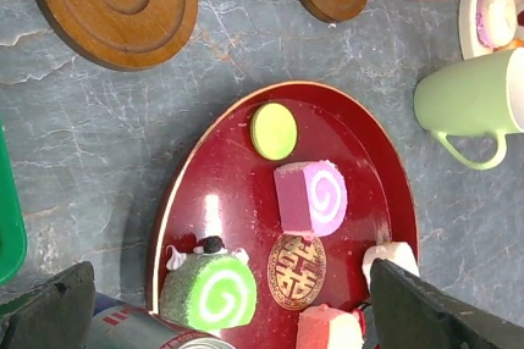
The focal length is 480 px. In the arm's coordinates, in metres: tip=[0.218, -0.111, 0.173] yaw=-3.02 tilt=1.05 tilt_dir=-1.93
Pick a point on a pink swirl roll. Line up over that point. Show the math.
Pink swirl roll: pixel (309, 187)
Where the gripper would land: (54, 243)
Offset right in the image ≈ 0.176 m
Offset up in the image ≈ 0.037 m
Image right, in the arm's axes = (cos(yaw), sin(yaw)) = (cos(-3.02), sin(-3.02)) = (-0.993, -0.121)
Image up, in the arm's axes = (-sin(yaw), cos(yaw)) = (0.121, -0.993)
Move = offset right × image right + offset up × image up = 0.176 × (-0.993, -0.121) + 0.037 × (0.121, -0.993) = (-0.170, -0.058) m
Target = tip + move = (0.218, -0.111) + (-0.170, -0.058) = (0.048, -0.169) m
Distance to move = √((-0.170)² + (-0.058)²) = 0.180 m
Lined up already (within 0.02 m)? 0.180 ≥ 0.02, so no
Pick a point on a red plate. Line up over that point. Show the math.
Red plate: pixel (340, 132)
Where the gripper would land: (54, 243)
Offset right in the image ≈ 0.254 m
Offset up in the image ≈ 0.091 m
Image right, in the arm's axes = (cos(yaw), sin(yaw)) = (cos(-3.02), sin(-3.02)) = (-0.993, -0.121)
Image up, in the arm's axes = (-sin(yaw), cos(yaw)) = (0.121, -0.993)
Move = offset right × image right + offset up × image up = 0.254 × (-0.993, -0.121) + 0.091 × (0.121, -0.993) = (-0.241, -0.121) m
Target = tip + move = (0.218, -0.111) + (-0.241, -0.121) = (-0.023, -0.232) m
Distance to move = √((-0.241)² + (-0.121)²) = 0.270 m
Lined up already (within 0.02 m)? 0.270 ≥ 0.02, so no
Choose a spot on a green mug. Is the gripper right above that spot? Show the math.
Green mug: pixel (486, 95)
Where the gripper would land: (54, 243)
Offset right in the image ≈ 0.374 m
Offset up in the image ≈ 0.129 m
Image right, in the arm's axes = (cos(yaw), sin(yaw)) = (cos(-3.02), sin(-3.02)) = (-0.993, -0.121)
Image up, in the arm's axes = (-sin(yaw), cos(yaw)) = (0.121, -0.993)
Move = offset right × image right + offset up × image up = 0.374 × (-0.993, -0.121) + 0.129 × (0.121, -0.993) = (-0.356, -0.173) m
Target = tip + move = (0.218, -0.111) + (-0.356, -0.173) = (-0.138, -0.284) m
Distance to move = √((-0.356)² + (-0.173)²) = 0.396 m
Lined up (within 0.02 m)? 0.396 ≥ 0.02, so no
